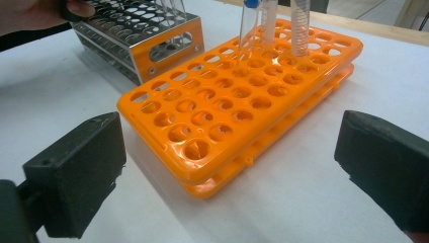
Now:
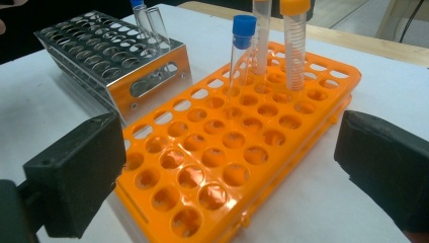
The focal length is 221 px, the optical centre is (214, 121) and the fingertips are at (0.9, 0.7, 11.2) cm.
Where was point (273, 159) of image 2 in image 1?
[275, 107]
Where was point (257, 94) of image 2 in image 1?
[264, 59]
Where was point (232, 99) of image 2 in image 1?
[242, 62]
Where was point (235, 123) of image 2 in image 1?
[243, 79]
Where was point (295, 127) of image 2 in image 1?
[297, 82]
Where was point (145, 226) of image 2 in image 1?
[162, 151]
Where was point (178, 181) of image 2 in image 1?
[190, 121]
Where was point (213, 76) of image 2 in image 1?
[225, 45]
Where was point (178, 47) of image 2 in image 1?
[194, 19]
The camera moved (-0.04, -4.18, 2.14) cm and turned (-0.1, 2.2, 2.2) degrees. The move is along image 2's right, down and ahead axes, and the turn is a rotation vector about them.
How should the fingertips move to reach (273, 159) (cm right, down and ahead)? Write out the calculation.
Same point in image 1: (275, 107)
Lens distortion: small
With the camera's turn undone = (275, 107) rotated by (0.1, -2.2, -2.2) degrees = (265, 105)
Shift in y = 105 - 159 = -54 px
Pixels from centre = 105 - 121 = -16 px
Depth = (focal length * move down - pixels from centre * move ahead) / shift = (221 * (-4.18) - (-16) * 2.14) / (-54) = (-923.78 - (-34.24)) / (-54) = -889.54 / (-54) = 16.5 cm
Right of the camera = (x - centre x) * depth / focal length = (273 - 214) * 16.5 / 221 = 4.4 cm
Down from the camera = (y - centre y) * depth / focal length = (159 - 121) * 16.5 / 221 = 2.8 cm
From the fingertips = (right, down, depth) - fingertips = (4.4, 2.8, 16.5) - (0.9, 0.7, 11.2) = (3.5, 2.1, 5.3) cm
If I closed now, would that point be between the fingertips? no
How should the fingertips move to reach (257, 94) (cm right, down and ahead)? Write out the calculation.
Same point in image 1: (264, 59)
Lens distortion: small
With the camera's turn undone = (264, 59) rotated by (0.1, -2.2, -2.2) degrees = (253, 57)
Shift in y = 57 - 94 = -37 px
Pixels from centre = 57 - 121 = -64 px
Depth = (focal length * move down - pixels from centre * move ahead) / shift = (221 * (-4.18) - (-64) * 2.14) / (-37) = (-923.78 - (-136.96)) / (-37) = -786.82 / (-37) = 21.3 cm
Right of the camera = (x - centre x) * depth / focal length = (257 - 214) * 21.3 / 221 = 4.1 cm
Down from the camera = (y - centre y) * depth / focal length = (94 - 121) * 21.3 / 221 = -2.6 cm
From the fingertips = (right, down, depth) - fingertips = (4.1, -2.6, 21.3) - (0.9, 0.7, 11.2) = (3.2, -3.3, 10.1) cm
If I closed now, would that point be between the fingertips? no
